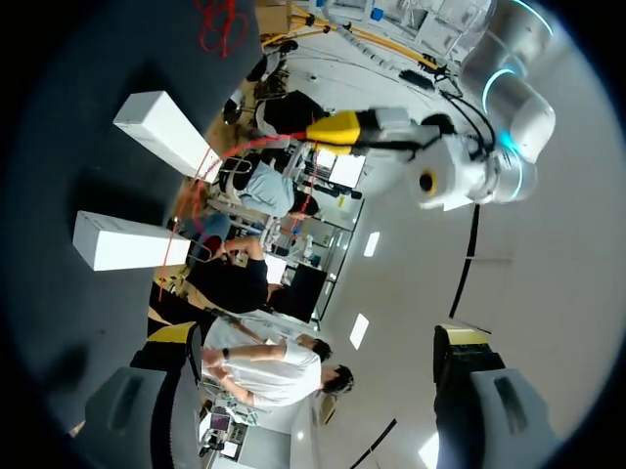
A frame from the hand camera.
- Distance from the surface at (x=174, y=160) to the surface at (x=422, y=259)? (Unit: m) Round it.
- approx 2.8 m
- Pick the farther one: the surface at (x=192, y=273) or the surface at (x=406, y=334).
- The surface at (x=406, y=334), I'd say.
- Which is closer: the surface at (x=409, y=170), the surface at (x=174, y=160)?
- The surface at (x=409, y=170) is closer to the camera.
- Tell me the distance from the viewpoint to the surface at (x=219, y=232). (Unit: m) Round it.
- Its depth is about 1.4 m.
